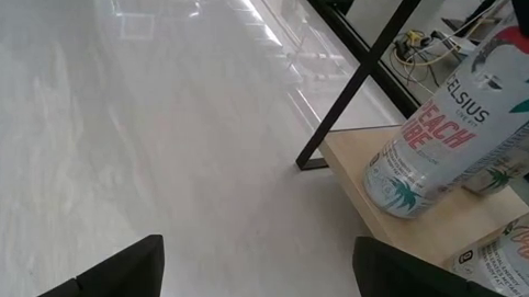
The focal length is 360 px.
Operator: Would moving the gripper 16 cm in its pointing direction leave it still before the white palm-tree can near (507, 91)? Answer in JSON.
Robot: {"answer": false}
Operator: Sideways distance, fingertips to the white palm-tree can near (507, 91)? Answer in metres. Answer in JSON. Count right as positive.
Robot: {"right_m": 0.148}
